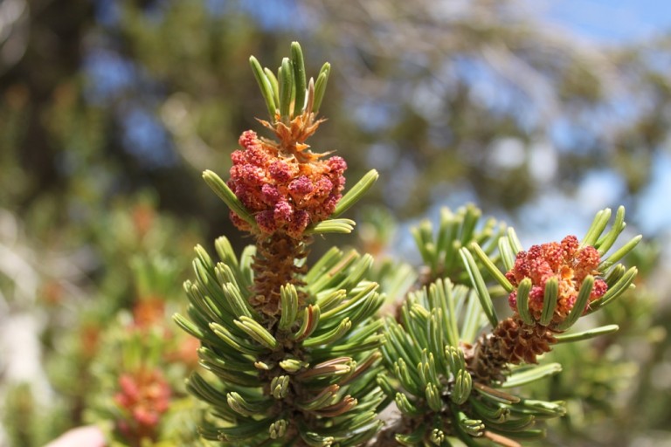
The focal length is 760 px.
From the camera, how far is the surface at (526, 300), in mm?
The surface at (526, 300) sits about 207 millimetres away.
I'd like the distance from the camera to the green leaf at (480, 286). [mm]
Close to 233 millimetres.
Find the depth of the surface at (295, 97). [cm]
I'd say 22.8 centimetres.
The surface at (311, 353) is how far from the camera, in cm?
24.3 centimetres or so.
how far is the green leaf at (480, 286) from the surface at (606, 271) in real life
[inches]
Roughly 1.5 inches.
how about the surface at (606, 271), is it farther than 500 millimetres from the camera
no
